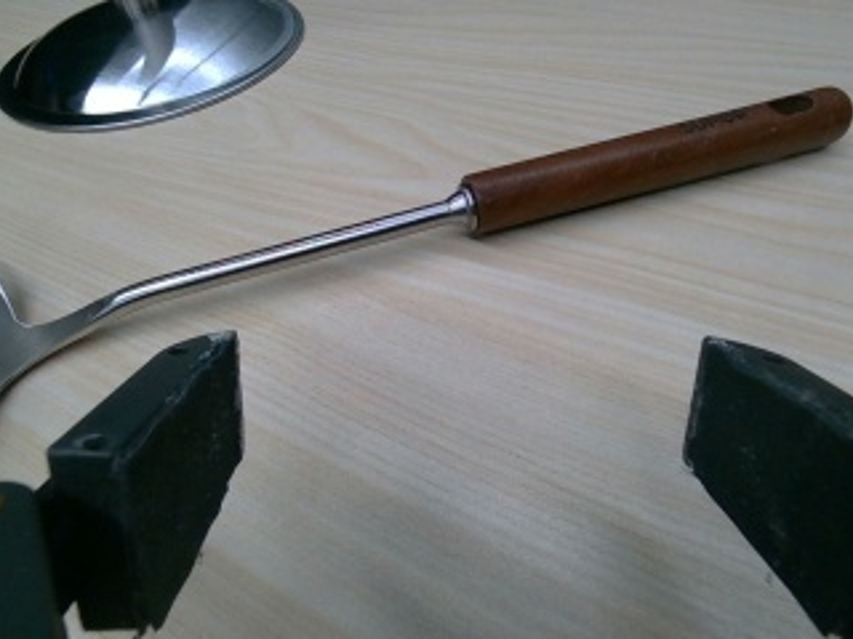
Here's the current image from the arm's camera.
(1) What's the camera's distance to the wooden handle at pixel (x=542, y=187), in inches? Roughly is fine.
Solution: Approximately 7 inches
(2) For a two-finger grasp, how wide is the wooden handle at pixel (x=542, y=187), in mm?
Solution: Approximately 17 millimetres
